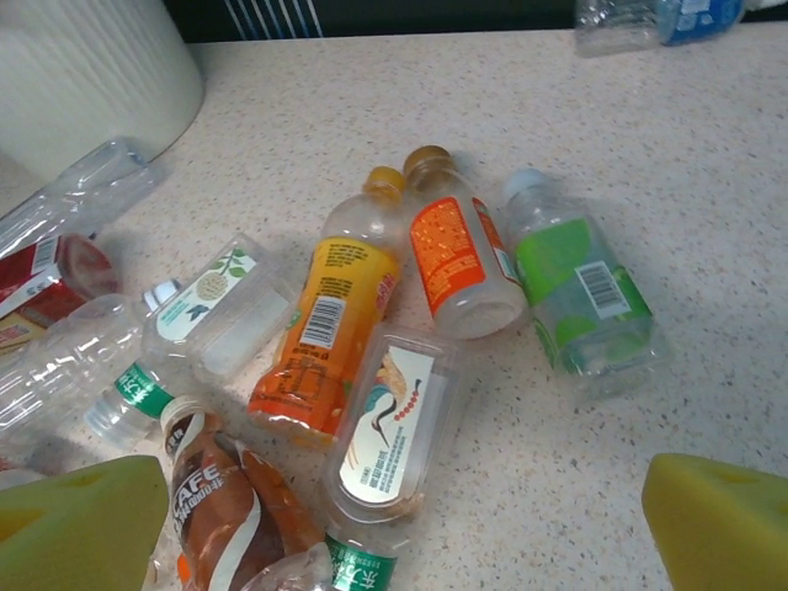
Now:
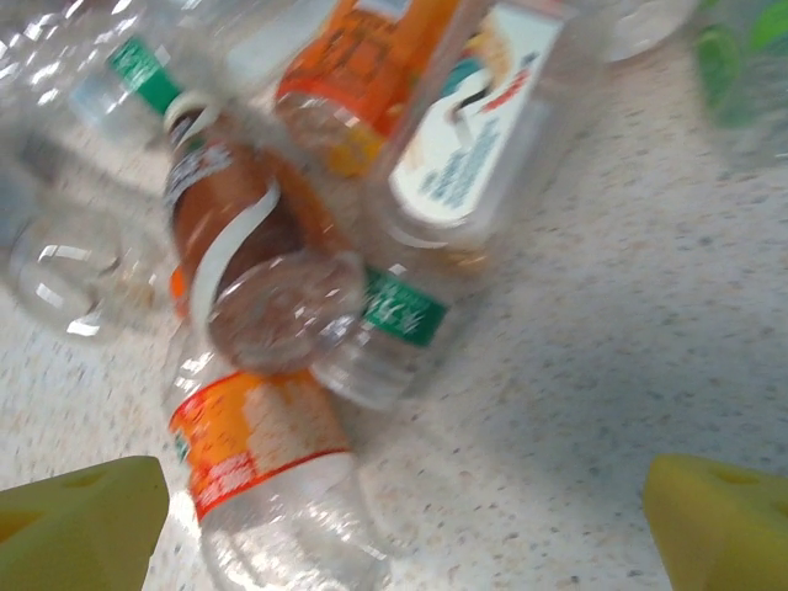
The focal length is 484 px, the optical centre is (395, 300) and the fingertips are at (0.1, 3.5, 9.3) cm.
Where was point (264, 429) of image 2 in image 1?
out of view
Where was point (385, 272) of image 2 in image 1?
[345, 543]
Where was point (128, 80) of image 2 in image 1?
[131, 399]
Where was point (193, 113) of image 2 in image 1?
[185, 421]
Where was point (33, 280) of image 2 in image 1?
out of view
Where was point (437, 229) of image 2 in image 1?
[378, 509]
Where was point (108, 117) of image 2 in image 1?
[113, 427]
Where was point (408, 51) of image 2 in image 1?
[340, 367]
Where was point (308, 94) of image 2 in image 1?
[273, 413]
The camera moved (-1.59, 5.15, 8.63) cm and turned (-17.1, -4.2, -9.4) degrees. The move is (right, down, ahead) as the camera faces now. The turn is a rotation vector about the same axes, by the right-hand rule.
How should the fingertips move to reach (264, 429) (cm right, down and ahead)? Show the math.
In image 1: out of view, so can't triangulate
Depth by eye ≈ 16.4 cm
Right of the camera = (x − centre x) × depth ÷ focal length = (264 − 395) × 16.4 ÷ 484 = -4.4 cm
Down from the camera = (y − centre y) × depth ÷ focal length = (429 − 300) × 16.4 ÷ 484 = 4.4 cm
From the fingertips = (right, down, depth) − fingertips = (-4.4, 4.4, 16.4) − (0.1, 3.5, 9.3) = (-4.5, 0.9, 7.1) cm
Between the fingers? no
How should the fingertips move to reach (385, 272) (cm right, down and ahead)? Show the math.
In image 1: (345, 543)
Lens distortion: small
Corrected for the turn = (345, 543) rotated by (17.1, 4.2, 9.4) degrees = (360, 374)
Shift in y = 374 − 272 = 102 px
Pixels from centre = 374 − 300 = 74 px
Depth = (focal length × move down − pixels from centre × move ahead) ÷ shift = (484 × 5.15 − 74 × 8.63) ÷ 102 = (2492.6 − 638.62) ÷ 102 = 1853.98 ÷ 102 = 18.2 cm
Right of the camera = (x − centre x) × depth ÷ focal length = (385 − 395) × 18.2 ÷ 484 = -0.4 cm
Down from the camera = (y − centre y) × depth ÷ focal length = (272 − 300) × 18.2 ÷ 484 = -1.1 cm
From the fingertips = (right, down, depth) − fingertips = (-0.4, -1.1, 18.2) − (0.1, 3.5, 9.3) = (-0.5, -4.6, 8.9) cm
Between the fingers? no
